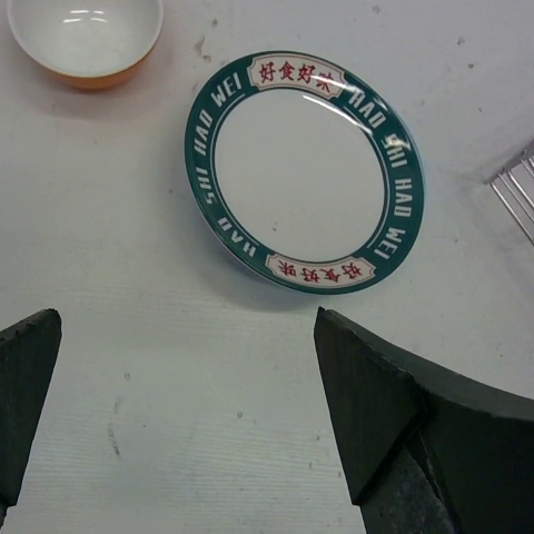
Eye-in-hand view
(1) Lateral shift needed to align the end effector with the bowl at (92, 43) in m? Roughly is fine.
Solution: left: 0.09
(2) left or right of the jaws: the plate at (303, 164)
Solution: right
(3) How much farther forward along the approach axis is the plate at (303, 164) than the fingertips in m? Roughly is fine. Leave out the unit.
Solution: 0.23
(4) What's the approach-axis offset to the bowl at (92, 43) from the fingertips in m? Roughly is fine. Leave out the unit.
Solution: 0.31
